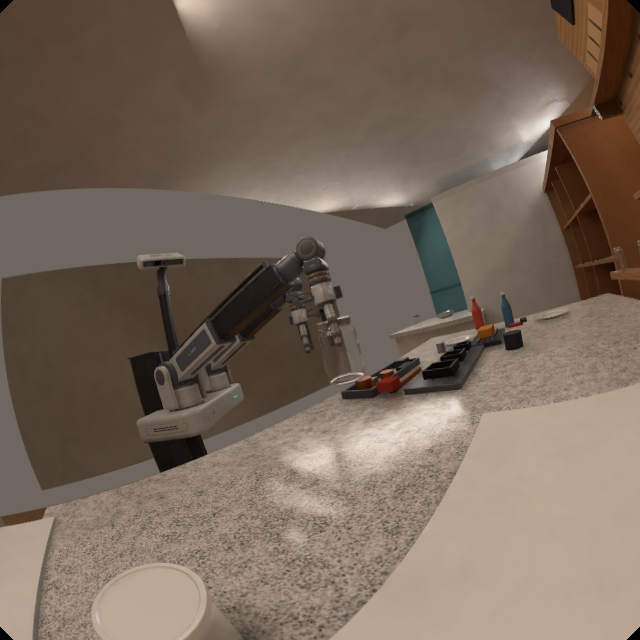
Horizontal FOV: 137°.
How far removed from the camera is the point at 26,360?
2019 millimetres

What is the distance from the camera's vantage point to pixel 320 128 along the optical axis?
6.452 ft

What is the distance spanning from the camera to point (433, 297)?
4.547 meters

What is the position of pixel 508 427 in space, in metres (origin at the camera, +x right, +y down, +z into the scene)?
(0.262, 0.149, 0.286)

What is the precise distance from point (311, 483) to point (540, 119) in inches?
160.23

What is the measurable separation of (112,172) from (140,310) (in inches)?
96.71

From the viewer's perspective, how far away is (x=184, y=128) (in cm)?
148.6

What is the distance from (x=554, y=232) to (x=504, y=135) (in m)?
1.387

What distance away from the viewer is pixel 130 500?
37.6 centimetres

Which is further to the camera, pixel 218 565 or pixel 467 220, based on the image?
pixel 467 220

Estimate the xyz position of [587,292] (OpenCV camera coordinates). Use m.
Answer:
(3.335, -0.343, 2.126)

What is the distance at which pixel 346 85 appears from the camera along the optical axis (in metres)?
1.482

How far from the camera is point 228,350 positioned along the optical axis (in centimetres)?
111.5

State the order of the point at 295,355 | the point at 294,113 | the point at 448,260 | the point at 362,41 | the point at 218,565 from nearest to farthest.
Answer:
the point at 218,565, the point at 362,41, the point at 294,113, the point at 448,260, the point at 295,355

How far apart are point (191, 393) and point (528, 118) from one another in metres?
4.051

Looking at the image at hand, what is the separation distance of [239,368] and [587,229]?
5.258 meters

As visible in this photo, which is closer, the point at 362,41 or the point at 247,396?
the point at 362,41

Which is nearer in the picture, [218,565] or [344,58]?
[218,565]

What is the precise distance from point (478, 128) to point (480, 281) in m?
2.024

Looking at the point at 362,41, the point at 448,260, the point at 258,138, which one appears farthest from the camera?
the point at 448,260

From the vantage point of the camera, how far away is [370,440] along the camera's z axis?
1.715 ft

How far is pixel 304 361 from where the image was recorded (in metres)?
5.633

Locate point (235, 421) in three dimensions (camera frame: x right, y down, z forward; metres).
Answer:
(-1.453, 1.745, 4.217)
